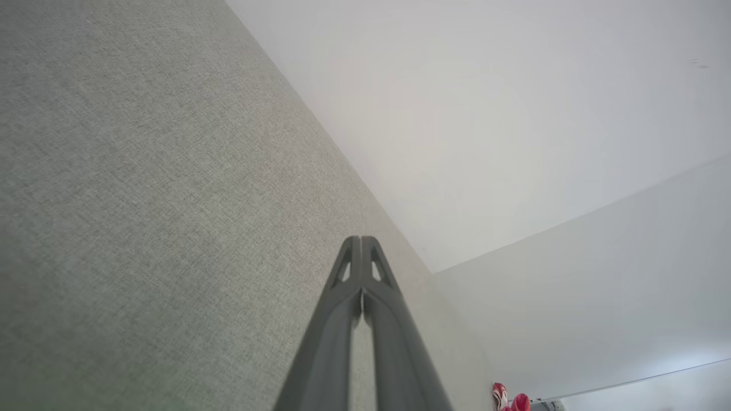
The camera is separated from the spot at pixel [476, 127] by 24.1 inches.
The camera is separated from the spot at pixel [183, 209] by 7.0 inches.
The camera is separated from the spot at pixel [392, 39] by 21.5 inches.
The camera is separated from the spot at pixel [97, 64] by 6.9 inches.
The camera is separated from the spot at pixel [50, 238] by 4.8 inches.
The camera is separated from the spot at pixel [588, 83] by 20.7 inches.
